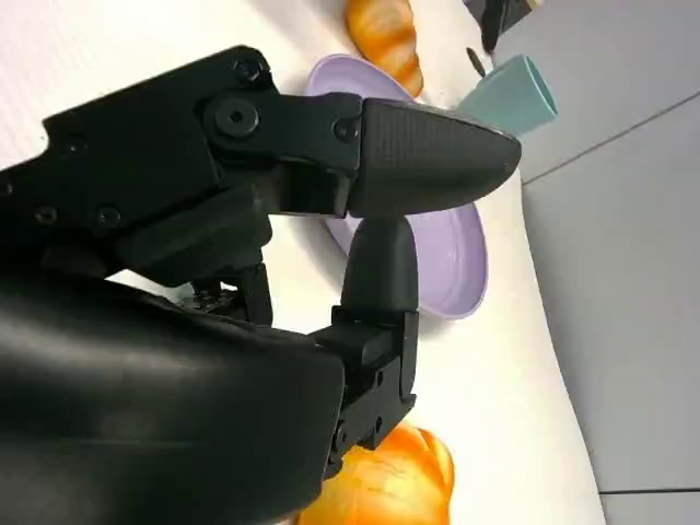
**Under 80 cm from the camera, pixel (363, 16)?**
Yes.

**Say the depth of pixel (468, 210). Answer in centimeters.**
38.7 cm.

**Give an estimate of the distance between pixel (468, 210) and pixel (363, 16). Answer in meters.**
0.193 m.

